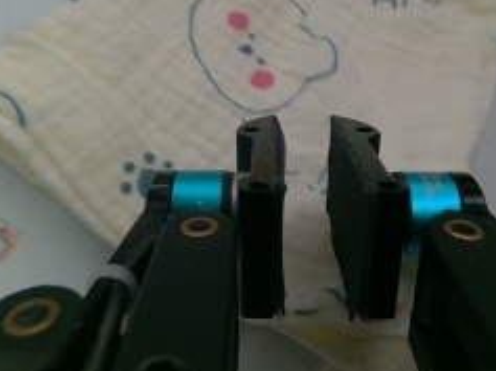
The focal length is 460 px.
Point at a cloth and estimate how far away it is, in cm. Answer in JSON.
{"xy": [306, 3], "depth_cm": 17.5}
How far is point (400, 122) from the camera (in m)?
0.15
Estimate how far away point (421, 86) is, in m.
0.16
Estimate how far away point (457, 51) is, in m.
0.17
